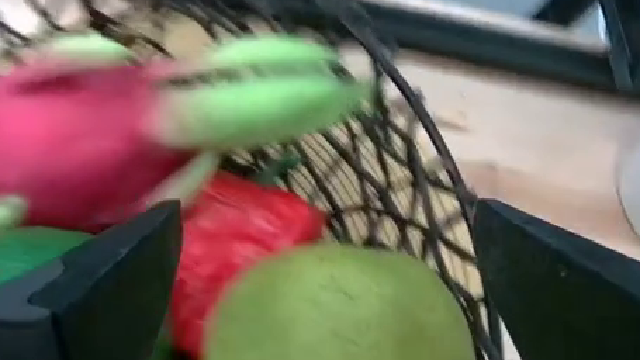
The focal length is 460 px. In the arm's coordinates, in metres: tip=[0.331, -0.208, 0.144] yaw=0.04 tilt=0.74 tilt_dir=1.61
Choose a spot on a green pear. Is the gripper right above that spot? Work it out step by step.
Green pear: at (338, 324)
Going straight down, the gripper lands at: (316, 243)
Error right in the image ≈ 0.004 m
Error up in the image ≈ -0.023 m
Image right, in the arm's axes = (cos(yaw), sin(yaw)) = (cos(0.04), sin(0.04)) = (0.999, 0.040)
Image up, in the arm's axes = (-sin(yaw), cos(yaw)) = (-0.040, 0.999)
Move = error right · image right + error up · image up = 0.004 · (0.999, 0.040) + (-0.023) · (-0.040, 0.999) = (0.005, -0.023) m
New position = tip + move = (0.331, -0.208) + (0.005, -0.023) = (0.336, -0.231) m
Distance to move = √(0.005² + (-0.023)²) = 0.024 m
Lined up (within 0.02 m)? 0.024 ≥ 0.02, so no
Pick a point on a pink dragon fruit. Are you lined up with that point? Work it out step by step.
Pink dragon fruit: at (71, 139)
Going straight down, the gripper lands at: (316, 243)
Error right in the image ≈ -0.083 m
Error up in the image ≈ 0.034 m
Image right, in the arm's axes = (cos(yaw), sin(yaw)) = (cos(0.04), sin(0.04)) = (0.999, 0.040)
Image up, in the arm's axes = (-sin(yaw), cos(yaw)) = (-0.040, 0.999)
Move = error right · image right + error up · image up = -0.083 · (0.999, 0.040) + 0.034 · (-0.040, 0.999) = (-0.084, 0.031) m
New position = tip + move = (0.331, -0.208) + (-0.084, 0.031) = (0.247, -0.177) m
Distance to move = √((-0.084)² + 0.031²) = 0.090 m
Lined up (within 0.02 m)? 0.090 ≥ 0.02, so no
